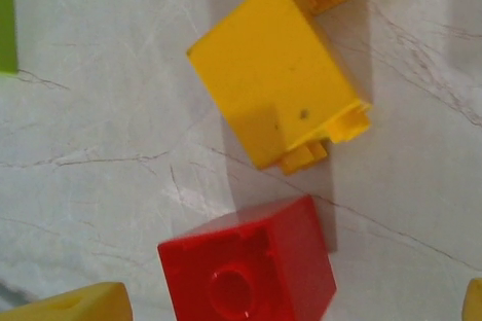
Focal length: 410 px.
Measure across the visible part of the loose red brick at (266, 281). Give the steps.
Actual size ≈ 4.8 cm
Edge pixels: (173, 305), (330, 266)
Apparent size = √((330 - 173)² + (305 - 266)²) = 162 px
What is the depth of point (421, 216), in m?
0.122
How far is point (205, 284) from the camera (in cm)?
10.1
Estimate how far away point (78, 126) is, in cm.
16.0
